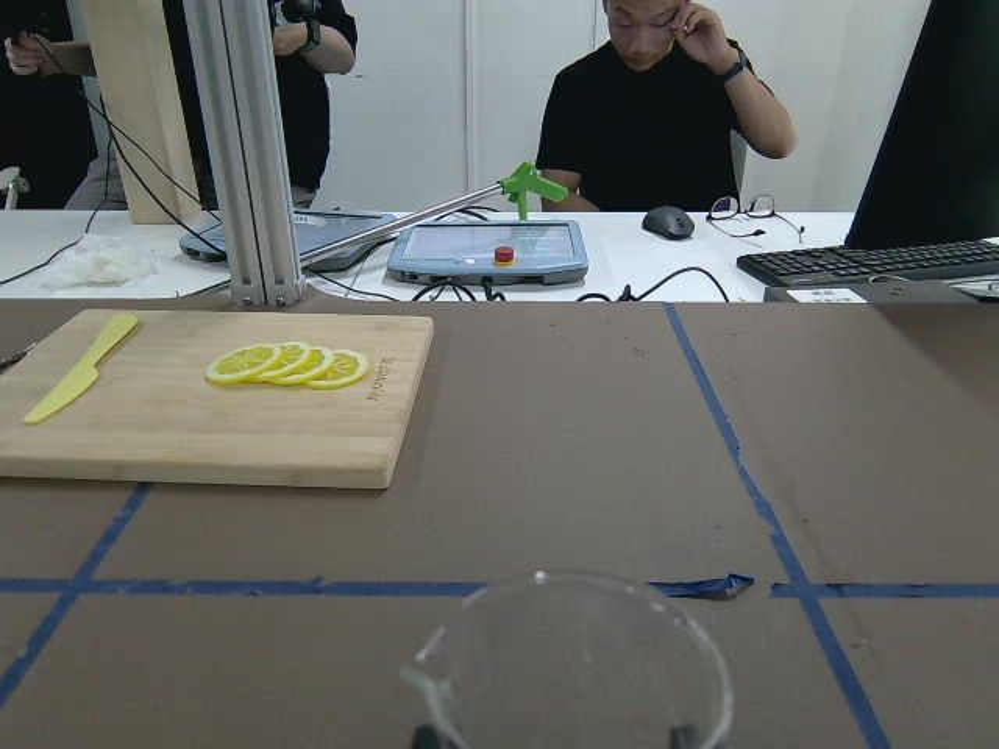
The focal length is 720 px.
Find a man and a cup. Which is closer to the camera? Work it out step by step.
Man: at (601, 147), depth ≈ 162.2 cm
Cup: at (564, 659), depth ≈ 33.5 cm
Comparison: 33.5 < 162.2
Closer to the camera: cup
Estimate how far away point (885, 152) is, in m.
0.722
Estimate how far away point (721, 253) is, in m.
1.174
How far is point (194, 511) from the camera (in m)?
0.447
